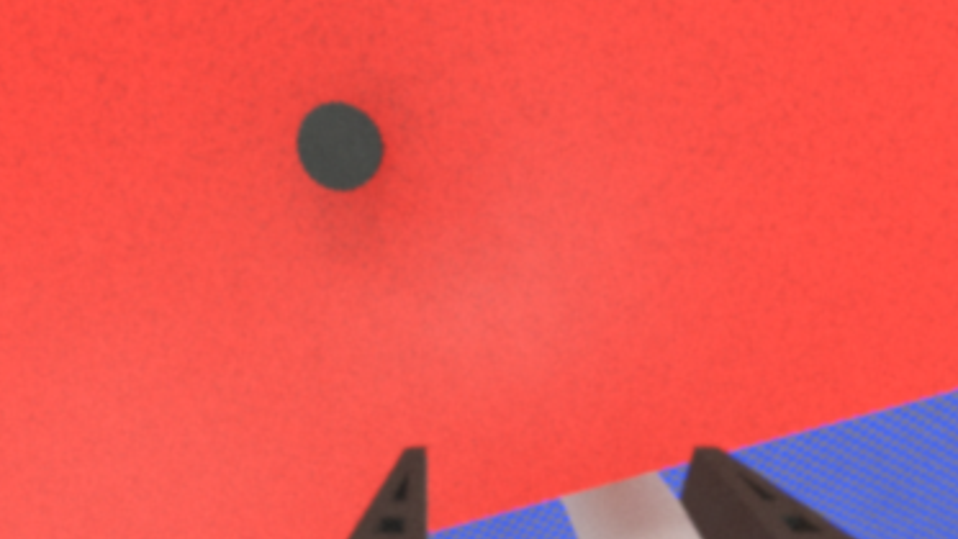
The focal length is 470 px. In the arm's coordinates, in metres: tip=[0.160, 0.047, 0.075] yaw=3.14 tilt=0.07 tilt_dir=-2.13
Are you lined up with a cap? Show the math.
Cap: pixel (340, 147)
Going straight down, the gripper lands at: (484, 305)
Error right in the image ≈ -0.051 m
Error up in the image ≈ 0.061 m
Image right, in the arm's axes = (cos(yaw), sin(yaw)) = (cos(3.14), sin(3.14)) = (-1.000, 0.002)
Image up, in the arm's axes = (-sin(yaw), cos(yaw)) = (-0.002, -1.000)
Move = error right · image right + error up · image up = -0.051 · (-1.000, 0.002) + 0.061 · (-0.002, -1.000) = (0.051, -0.061) m
Goal = tip + move = (0.160, 0.047) + (0.051, -0.061) = (0.211, -0.014) m
Length of the move = √(0.051² + (-0.061)²) = 0.080 m
Lined up (within 0.02 m)? 0.080 ≥ 0.02, so no
